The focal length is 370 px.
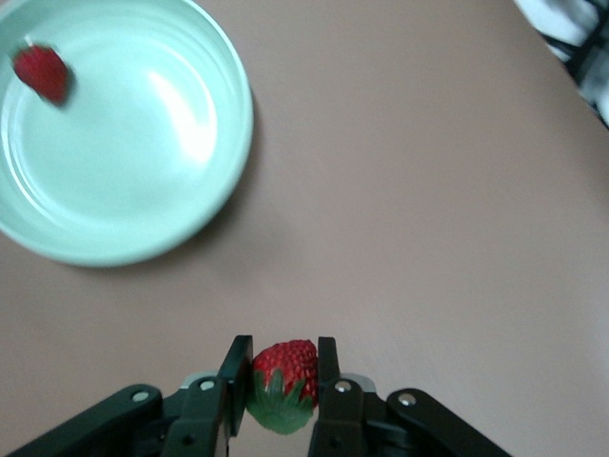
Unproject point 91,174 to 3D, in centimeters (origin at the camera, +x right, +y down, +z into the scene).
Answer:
(-15.5, -4.2, 26.3)

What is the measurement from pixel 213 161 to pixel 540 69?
26.2 cm

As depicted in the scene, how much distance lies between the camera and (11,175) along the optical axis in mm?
257

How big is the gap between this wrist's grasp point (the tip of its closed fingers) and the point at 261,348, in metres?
0.10

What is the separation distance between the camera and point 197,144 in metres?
0.27

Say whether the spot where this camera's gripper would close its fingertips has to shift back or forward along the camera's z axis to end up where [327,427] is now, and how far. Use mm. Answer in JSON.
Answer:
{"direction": "back", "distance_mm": 74}

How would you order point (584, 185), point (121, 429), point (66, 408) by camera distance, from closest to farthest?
point (121, 429) < point (66, 408) < point (584, 185)

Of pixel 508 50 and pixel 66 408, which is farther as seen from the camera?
pixel 508 50

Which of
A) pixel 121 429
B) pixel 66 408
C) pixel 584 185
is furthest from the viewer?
pixel 584 185

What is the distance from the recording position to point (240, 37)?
27.9 centimetres

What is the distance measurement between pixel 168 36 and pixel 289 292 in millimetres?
209

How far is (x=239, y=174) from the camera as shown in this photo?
0.25 meters

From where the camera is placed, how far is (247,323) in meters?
0.27

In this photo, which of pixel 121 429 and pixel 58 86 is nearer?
pixel 121 429

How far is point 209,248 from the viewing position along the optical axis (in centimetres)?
26.7

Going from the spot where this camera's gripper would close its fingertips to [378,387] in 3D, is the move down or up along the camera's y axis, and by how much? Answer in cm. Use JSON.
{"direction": "down", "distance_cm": 4.9}

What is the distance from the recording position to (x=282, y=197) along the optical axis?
0.27 m

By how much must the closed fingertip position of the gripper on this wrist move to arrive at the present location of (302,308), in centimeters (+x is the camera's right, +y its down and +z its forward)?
(0.6, -0.7, 10.3)

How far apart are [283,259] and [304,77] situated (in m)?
0.14

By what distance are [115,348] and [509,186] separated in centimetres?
31.4

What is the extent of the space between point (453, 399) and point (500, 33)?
0.924 ft

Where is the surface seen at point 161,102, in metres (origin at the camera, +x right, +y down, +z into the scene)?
(-0.108, -0.096, 0.270)

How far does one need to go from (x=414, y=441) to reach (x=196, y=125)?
243 millimetres

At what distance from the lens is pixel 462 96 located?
0.926 feet

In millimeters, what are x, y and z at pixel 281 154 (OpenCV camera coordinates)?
(-20, -58, 274)

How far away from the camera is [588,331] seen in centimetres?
27.3
